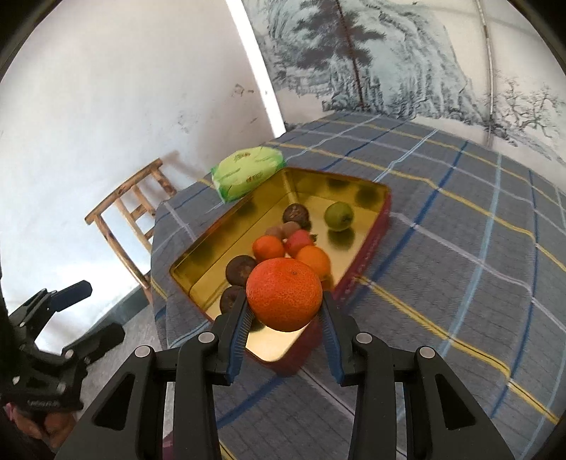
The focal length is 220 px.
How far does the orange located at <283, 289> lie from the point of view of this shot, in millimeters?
Close to 103 mm.

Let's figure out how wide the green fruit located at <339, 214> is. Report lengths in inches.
I'd put it at 1.4 in.

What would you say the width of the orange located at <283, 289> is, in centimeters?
I'd put it at 3.9 cm.

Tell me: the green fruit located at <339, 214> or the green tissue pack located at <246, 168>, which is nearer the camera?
The green fruit.

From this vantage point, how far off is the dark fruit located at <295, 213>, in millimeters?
Somewhere near 288 mm.

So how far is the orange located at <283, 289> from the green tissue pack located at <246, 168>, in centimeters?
About 31.3 cm apart.

